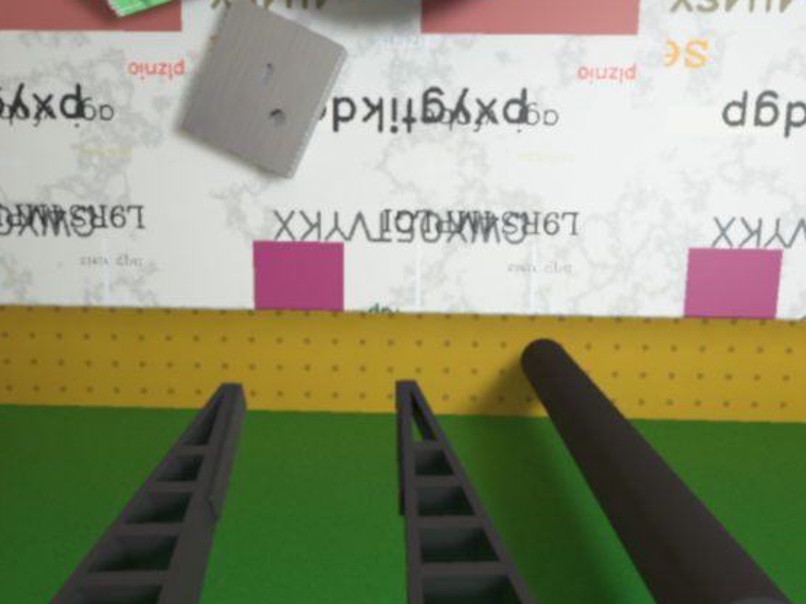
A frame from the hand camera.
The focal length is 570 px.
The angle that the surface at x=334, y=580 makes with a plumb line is 0 degrees.
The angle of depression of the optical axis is 78 degrees.
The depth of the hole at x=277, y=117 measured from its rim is 13mm.
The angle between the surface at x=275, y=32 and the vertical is 90 degrees.
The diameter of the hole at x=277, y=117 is 11mm.
